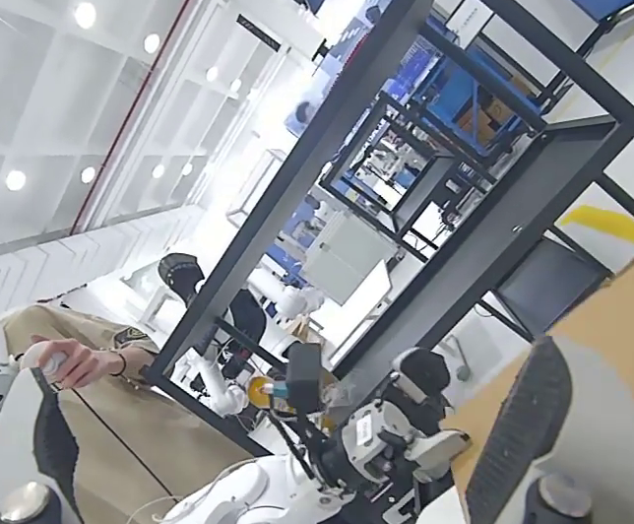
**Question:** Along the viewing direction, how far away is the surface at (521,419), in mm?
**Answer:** 90 millimeters or so.

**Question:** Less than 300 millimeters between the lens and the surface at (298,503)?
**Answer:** No

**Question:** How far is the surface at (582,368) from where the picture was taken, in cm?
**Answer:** That's 9 centimeters.

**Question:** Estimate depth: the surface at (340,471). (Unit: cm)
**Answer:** 43 centimeters from the camera.

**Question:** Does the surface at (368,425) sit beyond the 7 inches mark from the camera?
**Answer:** Yes

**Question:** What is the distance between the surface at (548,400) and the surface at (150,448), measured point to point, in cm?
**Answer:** Somewhere around 90 centimeters.

